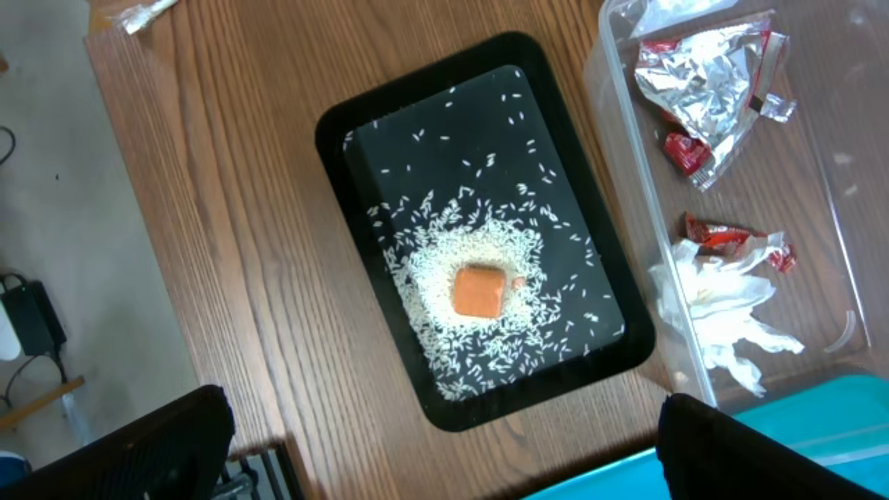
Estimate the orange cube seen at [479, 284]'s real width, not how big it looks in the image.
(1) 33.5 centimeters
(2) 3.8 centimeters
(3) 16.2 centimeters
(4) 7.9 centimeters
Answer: 2
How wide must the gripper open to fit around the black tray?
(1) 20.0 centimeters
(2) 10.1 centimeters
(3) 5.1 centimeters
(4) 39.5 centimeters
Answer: 1
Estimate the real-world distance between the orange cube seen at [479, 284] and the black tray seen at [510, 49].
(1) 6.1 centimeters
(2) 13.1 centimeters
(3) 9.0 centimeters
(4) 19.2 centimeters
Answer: 4
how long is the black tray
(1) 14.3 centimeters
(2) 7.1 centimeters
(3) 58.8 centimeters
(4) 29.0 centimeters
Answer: 4
